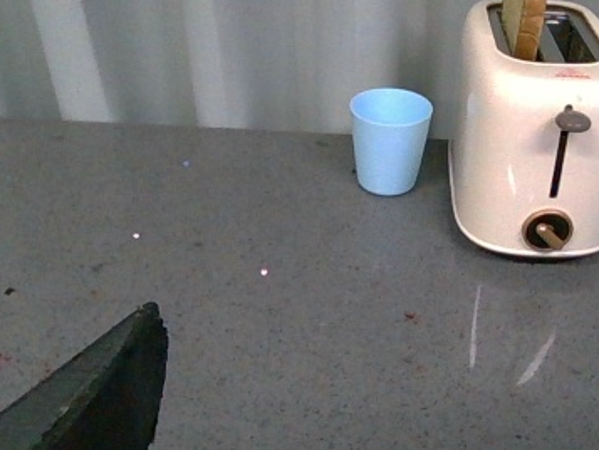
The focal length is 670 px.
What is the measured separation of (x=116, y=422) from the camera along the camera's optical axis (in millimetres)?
88

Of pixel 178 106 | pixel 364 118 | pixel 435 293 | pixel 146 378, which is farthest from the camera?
pixel 178 106

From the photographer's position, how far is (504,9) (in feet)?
1.85

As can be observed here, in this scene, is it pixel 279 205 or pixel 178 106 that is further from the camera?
pixel 178 106

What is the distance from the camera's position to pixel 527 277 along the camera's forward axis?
526mm

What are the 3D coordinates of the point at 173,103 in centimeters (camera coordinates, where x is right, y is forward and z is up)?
(-14.3, 78.6, 14.1)

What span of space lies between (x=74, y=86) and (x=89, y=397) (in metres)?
0.74

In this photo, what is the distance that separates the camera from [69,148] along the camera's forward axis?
2.416ft

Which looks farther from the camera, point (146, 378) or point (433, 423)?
point (433, 423)

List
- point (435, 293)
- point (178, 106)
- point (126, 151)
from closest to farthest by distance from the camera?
1. point (435, 293)
2. point (126, 151)
3. point (178, 106)

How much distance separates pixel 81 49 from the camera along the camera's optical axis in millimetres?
730

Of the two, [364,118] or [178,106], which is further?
[178,106]

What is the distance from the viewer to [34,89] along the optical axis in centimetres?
81.0

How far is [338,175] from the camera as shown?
0.67m

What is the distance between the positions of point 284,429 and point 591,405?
0.20 metres

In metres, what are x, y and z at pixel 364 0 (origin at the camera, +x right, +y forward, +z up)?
(0.065, 0.648, 0.222)

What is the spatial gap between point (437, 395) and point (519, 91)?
0.22 m

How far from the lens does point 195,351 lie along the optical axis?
18.93 inches

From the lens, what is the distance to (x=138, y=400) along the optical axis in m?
0.09

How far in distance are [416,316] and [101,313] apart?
233mm

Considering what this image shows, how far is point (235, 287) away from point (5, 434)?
1.509 ft

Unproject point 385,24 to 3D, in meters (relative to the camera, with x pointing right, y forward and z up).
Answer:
(0.087, 0.669, 0.205)

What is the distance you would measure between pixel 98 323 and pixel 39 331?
0.04 meters
